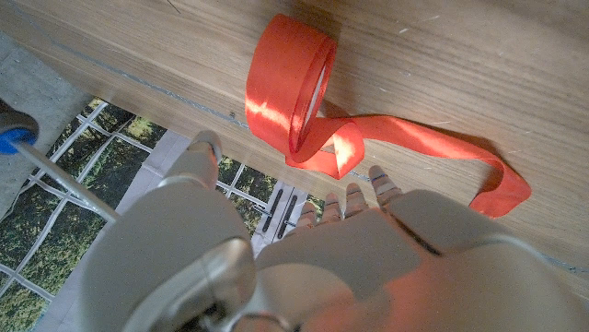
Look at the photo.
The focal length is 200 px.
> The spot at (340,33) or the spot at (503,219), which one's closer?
spot at (340,33)
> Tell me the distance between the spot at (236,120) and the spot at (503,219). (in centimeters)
44.5
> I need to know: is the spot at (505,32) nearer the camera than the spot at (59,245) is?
yes
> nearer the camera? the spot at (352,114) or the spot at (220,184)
spot at (352,114)
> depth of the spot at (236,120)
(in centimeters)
38.0
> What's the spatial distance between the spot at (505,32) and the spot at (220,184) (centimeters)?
60.7
